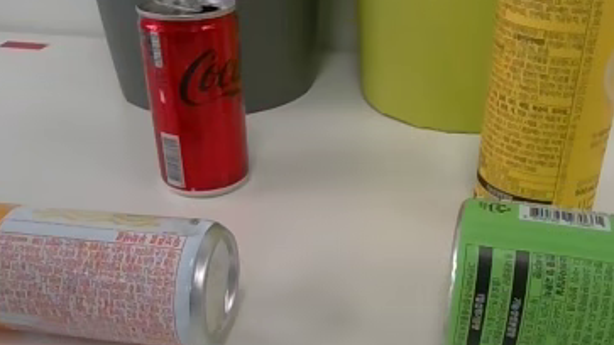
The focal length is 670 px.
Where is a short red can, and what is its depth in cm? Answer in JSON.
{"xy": [188, 53], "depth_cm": 33.9}
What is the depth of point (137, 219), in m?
0.265
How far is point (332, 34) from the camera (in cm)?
60.5
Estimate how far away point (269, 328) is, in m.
0.289
